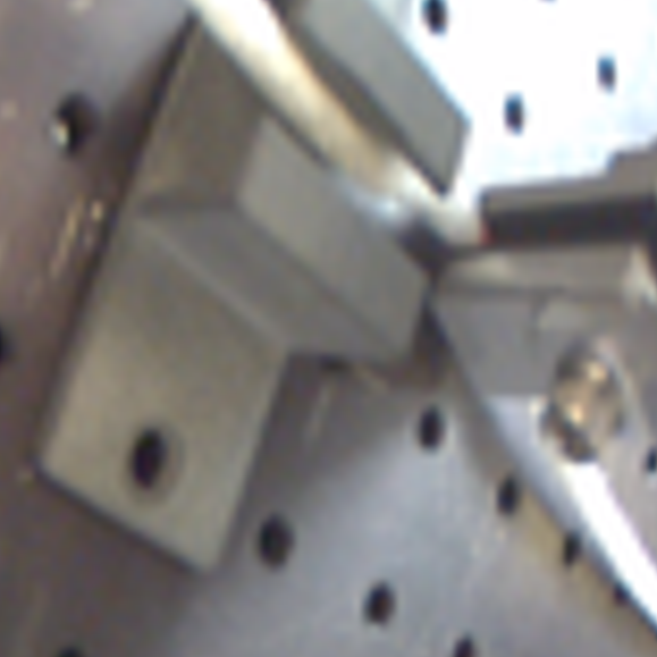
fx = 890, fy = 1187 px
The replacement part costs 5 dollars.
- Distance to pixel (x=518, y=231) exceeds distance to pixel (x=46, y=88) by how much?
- about 2.9 centimeters
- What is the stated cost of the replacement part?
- The replacement part costs 5 dollars.
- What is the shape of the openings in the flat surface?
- Round
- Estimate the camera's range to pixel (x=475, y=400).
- about 16.3 centimeters
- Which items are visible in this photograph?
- Visible items include grey metal blocks, a shiny metallic bar, a round bolt-like piece, and a surface with many holes.
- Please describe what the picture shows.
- The picture is a blurry close-up of grey, angular parts resting on a metallic surface perforated with small dark holes.
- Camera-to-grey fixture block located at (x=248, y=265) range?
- about 10.9 centimeters
